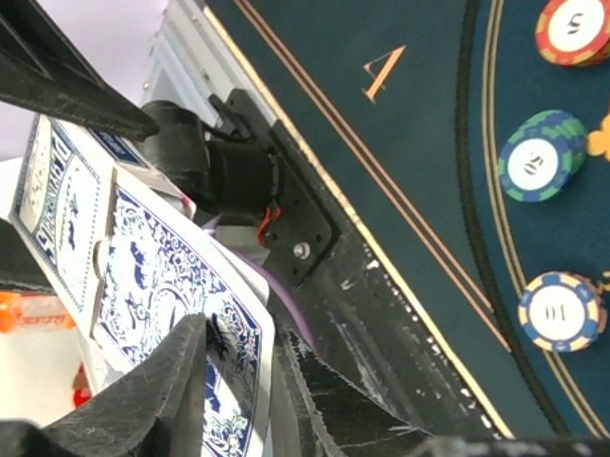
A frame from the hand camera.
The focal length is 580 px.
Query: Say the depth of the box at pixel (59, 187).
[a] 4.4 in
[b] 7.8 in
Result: [b] 7.8 in
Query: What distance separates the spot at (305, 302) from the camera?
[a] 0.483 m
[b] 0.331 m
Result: [a] 0.483 m
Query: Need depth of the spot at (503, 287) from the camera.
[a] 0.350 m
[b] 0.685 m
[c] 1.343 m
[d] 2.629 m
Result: [a] 0.350 m
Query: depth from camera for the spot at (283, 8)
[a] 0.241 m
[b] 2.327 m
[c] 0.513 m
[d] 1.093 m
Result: [c] 0.513 m
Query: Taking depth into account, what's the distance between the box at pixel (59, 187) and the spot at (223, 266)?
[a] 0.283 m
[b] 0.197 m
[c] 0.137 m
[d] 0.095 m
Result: [d] 0.095 m
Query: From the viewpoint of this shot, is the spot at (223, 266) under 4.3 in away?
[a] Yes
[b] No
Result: [b] No
